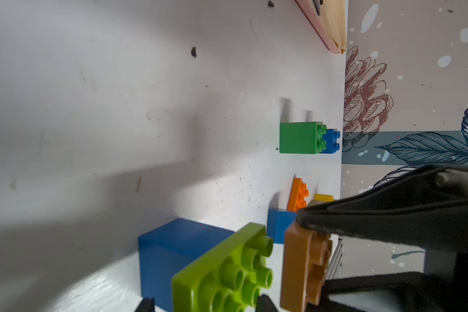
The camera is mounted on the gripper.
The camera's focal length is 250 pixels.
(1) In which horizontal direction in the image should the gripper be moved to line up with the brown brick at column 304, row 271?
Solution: right
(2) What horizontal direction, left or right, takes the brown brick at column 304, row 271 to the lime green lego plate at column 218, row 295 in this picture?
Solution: left
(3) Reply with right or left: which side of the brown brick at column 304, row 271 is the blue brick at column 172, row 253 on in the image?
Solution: left
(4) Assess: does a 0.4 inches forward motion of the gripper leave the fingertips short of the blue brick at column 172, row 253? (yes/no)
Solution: Yes
